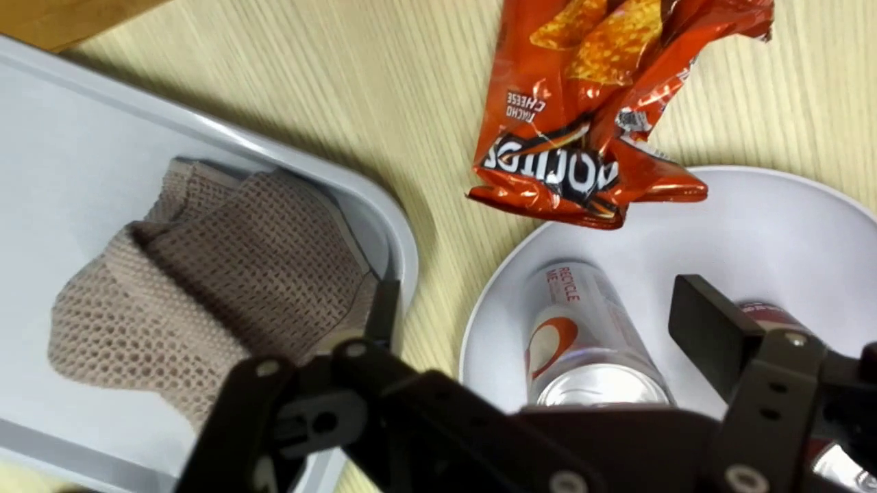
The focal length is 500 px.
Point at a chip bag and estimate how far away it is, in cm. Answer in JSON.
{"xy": [595, 55], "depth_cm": 20.6}
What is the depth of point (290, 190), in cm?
26.1
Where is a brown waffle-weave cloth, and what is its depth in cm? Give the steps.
Location: (229, 279)
Opposite edges: (142, 389), (315, 189)
Span in the image = sqrt((315 - 142)^2 + (389 - 189)^2) = 264 px
Real span ≈ 12.3 cm
Depth = focal length * real span / span in the image = 500 * 12.3 / 264 = 23.3 cm
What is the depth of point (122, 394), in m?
0.35
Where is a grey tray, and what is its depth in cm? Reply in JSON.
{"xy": [92, 134], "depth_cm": 28.3}
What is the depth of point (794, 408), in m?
0.08
